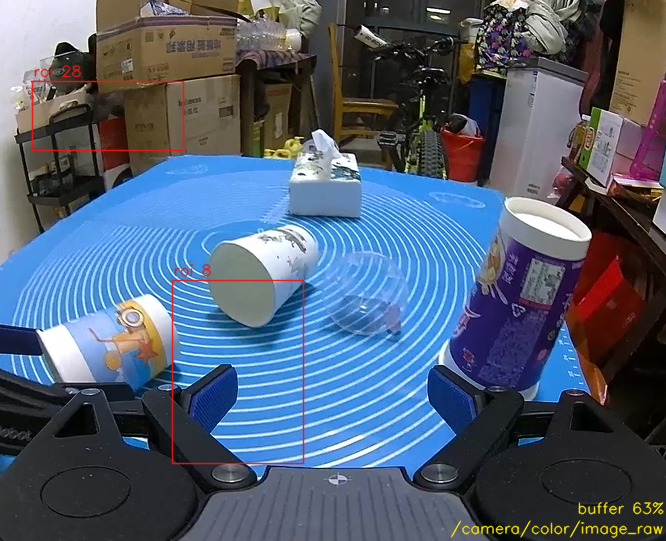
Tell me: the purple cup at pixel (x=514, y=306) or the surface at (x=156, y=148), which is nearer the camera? The purple cup at pixel (x=514, y=306).
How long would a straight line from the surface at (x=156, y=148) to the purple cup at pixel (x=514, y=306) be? 1.169 meters.
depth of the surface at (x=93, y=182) 1.028 meters.
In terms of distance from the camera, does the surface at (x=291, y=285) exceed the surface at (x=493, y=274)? Yes.
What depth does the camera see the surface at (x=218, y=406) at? 0.112 meters.
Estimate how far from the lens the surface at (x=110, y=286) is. 0.302 meters.
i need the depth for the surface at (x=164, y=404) 0.080 meters.
